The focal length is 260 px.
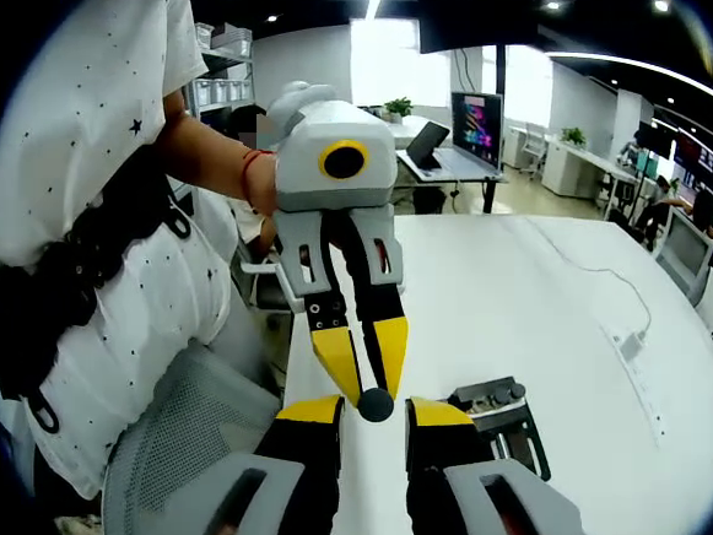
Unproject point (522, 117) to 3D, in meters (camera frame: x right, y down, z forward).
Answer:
(2.926, -2.747, 3.403)

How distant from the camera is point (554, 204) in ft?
8.239

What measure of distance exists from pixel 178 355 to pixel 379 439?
24.2cm

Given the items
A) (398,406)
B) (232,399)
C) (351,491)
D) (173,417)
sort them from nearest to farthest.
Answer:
(173,417) < (351,491) < (232,399) < (398,406)

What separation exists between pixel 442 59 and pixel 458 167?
13.373 feet

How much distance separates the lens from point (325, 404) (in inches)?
3.58

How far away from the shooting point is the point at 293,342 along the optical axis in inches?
14.94

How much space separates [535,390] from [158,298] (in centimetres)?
44.8

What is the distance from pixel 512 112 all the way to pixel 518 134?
0.688 m

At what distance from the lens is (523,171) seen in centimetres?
340.0

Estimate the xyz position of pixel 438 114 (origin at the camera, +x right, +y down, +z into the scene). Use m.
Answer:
(1.323, -2.540, 3.616)

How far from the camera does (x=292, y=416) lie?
8.3 centimetres

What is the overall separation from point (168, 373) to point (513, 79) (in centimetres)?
529.8

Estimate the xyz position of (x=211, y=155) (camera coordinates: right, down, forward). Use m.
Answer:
(-0.162, -0.125, 0.237)

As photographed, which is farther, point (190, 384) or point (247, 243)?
point (247, 243)

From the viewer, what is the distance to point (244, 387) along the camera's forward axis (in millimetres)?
268

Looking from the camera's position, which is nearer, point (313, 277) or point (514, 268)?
point (313, 277)

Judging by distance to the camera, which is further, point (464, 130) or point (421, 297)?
point (464, 130)

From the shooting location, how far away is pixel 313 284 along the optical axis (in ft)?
0.486

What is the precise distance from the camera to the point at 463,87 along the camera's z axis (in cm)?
333.4

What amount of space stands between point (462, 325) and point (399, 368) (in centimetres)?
28.9

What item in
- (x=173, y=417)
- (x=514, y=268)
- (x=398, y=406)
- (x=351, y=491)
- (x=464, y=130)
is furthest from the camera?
(x=464, y=130)

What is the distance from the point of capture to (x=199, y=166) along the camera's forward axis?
0.797 ft
